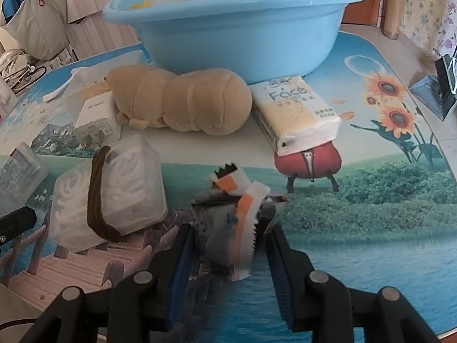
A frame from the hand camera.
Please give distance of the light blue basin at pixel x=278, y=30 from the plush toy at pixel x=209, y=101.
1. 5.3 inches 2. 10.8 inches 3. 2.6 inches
3
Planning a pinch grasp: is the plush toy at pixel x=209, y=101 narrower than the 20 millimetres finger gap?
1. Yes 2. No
2
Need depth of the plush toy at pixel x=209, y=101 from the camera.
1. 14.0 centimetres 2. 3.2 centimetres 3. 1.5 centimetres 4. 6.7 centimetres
1
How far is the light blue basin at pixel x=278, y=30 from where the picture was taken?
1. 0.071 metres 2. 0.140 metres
2
